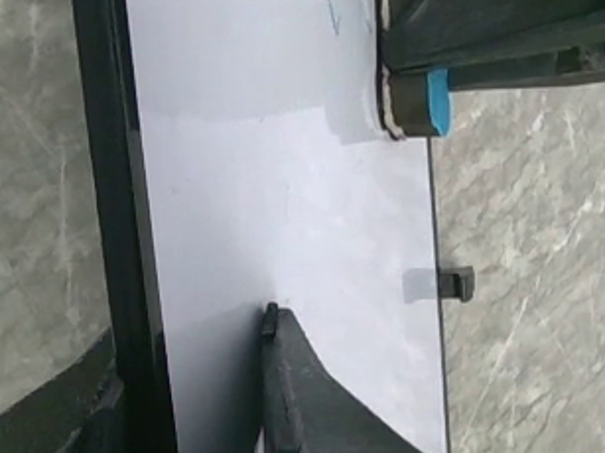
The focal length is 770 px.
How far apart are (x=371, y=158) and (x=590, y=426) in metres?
0.333

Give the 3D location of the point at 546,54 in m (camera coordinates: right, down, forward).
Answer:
(0.088, -0.063, 0.287)

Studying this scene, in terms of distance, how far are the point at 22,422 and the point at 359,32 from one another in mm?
184

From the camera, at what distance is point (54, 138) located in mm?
302

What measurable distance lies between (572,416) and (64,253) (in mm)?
335

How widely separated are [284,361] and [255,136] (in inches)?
2.22

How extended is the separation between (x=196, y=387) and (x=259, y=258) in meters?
0.036

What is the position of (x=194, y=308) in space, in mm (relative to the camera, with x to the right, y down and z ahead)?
(-17, 13, 123)

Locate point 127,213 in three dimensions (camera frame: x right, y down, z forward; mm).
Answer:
(-25, -2, 106)

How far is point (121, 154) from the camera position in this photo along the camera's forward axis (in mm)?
105

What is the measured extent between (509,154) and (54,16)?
0.260 meters

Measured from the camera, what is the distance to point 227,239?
137 millimetres

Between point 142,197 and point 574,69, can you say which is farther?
point 574,69

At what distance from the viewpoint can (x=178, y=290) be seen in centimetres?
11.8

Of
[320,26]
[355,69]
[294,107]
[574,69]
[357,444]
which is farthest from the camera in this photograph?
[574,69]

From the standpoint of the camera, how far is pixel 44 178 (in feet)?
0.985

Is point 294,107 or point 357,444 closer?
point 357,444

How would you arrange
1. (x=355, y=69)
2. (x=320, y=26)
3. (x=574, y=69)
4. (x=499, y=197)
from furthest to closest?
(x=499, y=197), (x=574, y=69), (x=355, y=69), (x=320, y=26)

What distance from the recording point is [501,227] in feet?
1.448

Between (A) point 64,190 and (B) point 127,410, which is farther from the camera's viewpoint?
(A) point 64,190

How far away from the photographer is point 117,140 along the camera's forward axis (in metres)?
0.105

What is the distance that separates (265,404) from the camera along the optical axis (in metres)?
0.126

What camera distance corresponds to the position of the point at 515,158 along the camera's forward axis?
1.459ft
